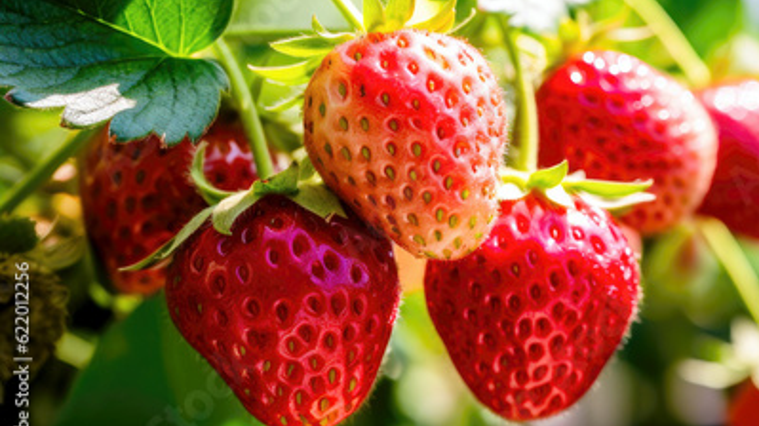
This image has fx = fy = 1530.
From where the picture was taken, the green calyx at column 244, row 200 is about 237 millimeters away.
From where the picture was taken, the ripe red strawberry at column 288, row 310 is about 231 millimeters away.
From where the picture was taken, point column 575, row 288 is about 251 millimeters away.
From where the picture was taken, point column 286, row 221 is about 234 millimeters away.
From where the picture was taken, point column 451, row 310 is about 253 millimeters away.
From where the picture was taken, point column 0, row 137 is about 316 millimeters away.
